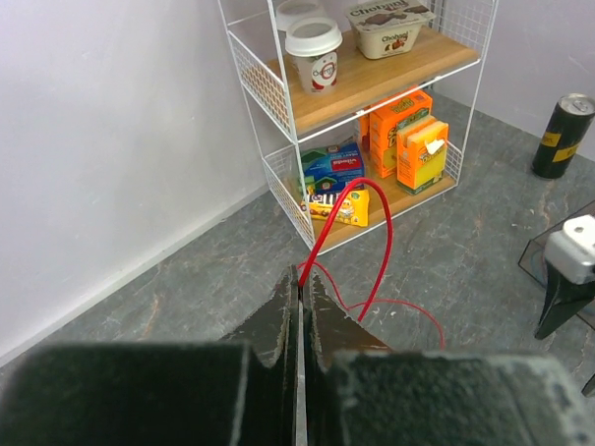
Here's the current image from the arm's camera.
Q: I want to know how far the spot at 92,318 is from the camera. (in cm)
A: 64.2
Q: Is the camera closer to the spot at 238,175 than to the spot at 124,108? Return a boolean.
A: false
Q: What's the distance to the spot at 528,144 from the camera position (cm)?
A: 75.4
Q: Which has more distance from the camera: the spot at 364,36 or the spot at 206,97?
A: spot at 206,97
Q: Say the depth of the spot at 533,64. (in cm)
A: 74.2
